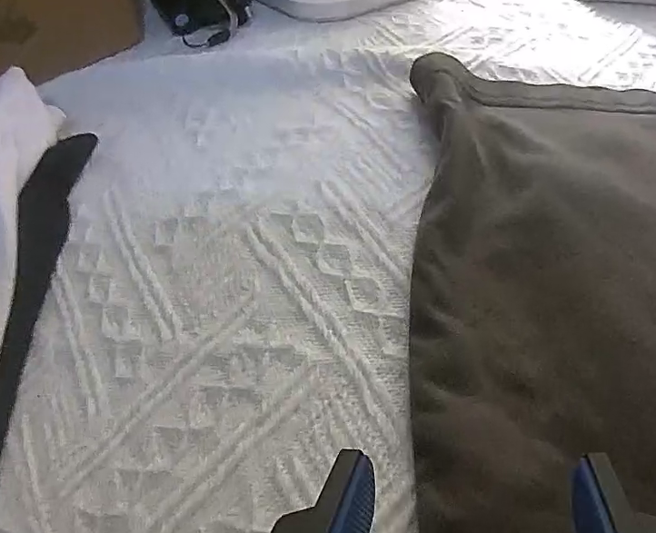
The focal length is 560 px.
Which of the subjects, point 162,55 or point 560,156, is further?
point 162,55

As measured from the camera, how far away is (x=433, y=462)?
0.422 feet

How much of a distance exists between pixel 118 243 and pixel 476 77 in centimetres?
16.3

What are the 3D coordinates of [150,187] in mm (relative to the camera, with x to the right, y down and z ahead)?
(-73, -32, 219)

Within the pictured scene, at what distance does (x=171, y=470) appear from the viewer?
0.140m

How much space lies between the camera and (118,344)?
0.170 meters

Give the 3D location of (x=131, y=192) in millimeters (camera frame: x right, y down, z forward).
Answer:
(-82, -31, 219)

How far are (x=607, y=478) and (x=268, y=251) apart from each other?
0.128m

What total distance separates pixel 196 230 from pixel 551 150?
0.131 m

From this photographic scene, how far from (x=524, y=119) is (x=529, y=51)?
78mm

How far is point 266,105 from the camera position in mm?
245

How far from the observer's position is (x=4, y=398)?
0.160m

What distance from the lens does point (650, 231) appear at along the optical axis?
6.17 inches

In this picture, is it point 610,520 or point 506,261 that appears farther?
point 506,261

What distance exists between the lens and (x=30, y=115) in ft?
0.699

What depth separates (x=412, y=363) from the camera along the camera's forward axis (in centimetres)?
14.9

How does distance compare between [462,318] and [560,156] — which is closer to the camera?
[462,318]

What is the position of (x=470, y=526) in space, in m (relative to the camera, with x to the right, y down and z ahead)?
(0.031, 0.060, 0.116)

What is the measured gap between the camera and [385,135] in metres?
0.219

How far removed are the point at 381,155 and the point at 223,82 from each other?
3.89 inches

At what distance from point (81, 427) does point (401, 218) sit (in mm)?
123

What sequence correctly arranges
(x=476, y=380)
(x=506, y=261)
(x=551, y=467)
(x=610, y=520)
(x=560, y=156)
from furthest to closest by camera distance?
1. (x=560, y=156)
2. (x=506, y=261)
3. (x=476, y=380)
4. (x=551, y=467)
5. (x=610, y=520)

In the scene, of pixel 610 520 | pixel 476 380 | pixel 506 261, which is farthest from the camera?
pixel 506 261
